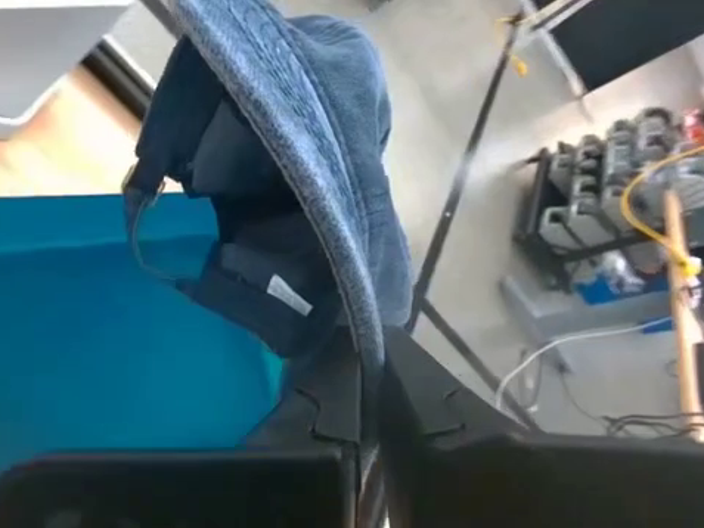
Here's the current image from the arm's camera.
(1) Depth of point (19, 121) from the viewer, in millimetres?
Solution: Looks like 291 millimetres.
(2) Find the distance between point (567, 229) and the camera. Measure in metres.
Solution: 2.885 metres, roughly.
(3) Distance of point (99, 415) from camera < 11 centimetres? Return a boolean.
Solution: false
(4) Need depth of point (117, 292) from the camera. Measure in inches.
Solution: I'd say 12.2 inches.
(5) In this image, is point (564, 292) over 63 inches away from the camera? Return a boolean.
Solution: true
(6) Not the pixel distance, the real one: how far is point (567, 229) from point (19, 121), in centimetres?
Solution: approx 297.8 centimetres
